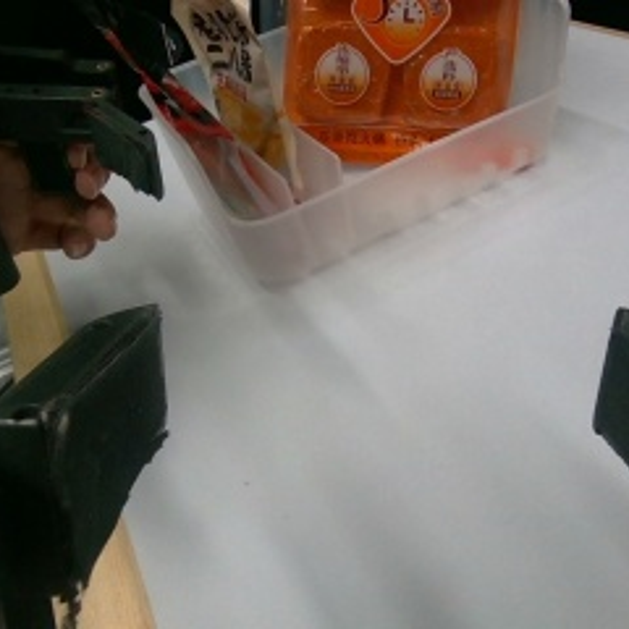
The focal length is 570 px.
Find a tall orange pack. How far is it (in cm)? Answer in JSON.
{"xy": [399, 64], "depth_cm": 36.2}
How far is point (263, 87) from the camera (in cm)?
30.2
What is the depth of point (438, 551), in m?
0.20
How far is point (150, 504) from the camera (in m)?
0.24
